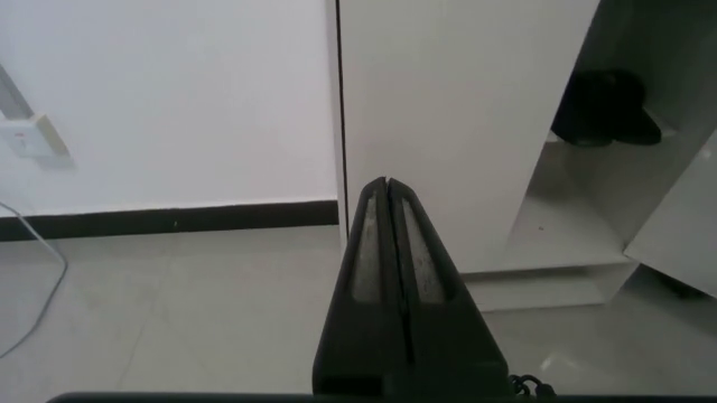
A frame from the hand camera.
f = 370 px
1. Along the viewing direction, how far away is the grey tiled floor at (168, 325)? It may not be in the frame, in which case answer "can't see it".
61.5 cm.
